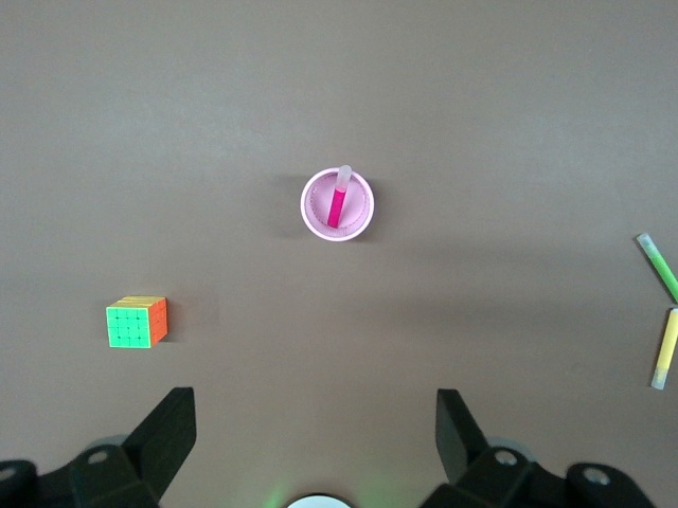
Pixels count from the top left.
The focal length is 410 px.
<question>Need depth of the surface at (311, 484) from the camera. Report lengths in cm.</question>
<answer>Approx. 68.7cm</answer>
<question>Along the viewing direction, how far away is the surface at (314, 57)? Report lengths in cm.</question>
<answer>Approx. 56.7cm</answer>
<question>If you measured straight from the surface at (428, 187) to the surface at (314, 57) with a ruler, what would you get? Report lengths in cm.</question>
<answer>Approx. 24.3cm</answer>
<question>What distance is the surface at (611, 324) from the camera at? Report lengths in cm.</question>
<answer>Approx. 63.4cm</answer>
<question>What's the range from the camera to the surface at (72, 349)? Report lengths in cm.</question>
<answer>Approx. 64.6cm</answer>
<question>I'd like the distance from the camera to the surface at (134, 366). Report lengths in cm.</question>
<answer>Approx. 65.1cm</answer>
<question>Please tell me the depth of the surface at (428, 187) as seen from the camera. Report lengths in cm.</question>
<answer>Approx. 59.8cm</answer>
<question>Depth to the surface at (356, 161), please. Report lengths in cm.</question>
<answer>Approx. 59.2cm</answer>
